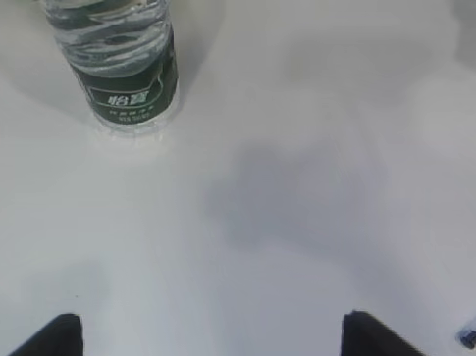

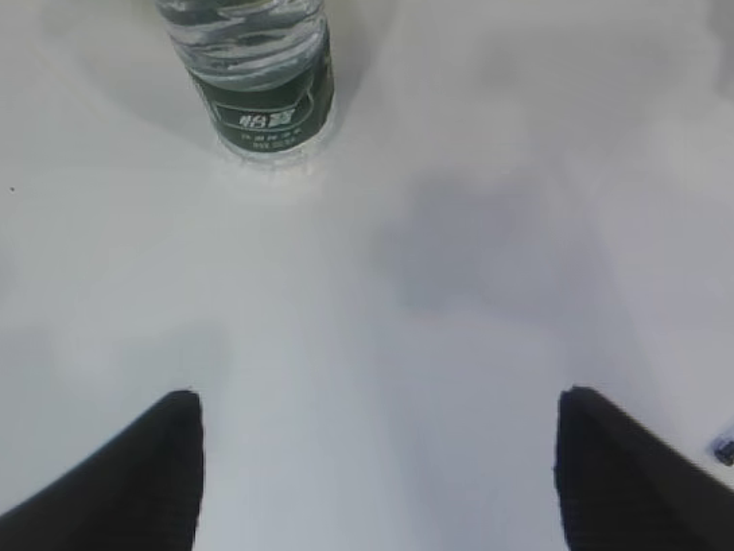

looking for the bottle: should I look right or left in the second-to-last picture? Left.
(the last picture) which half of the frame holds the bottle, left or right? Left.
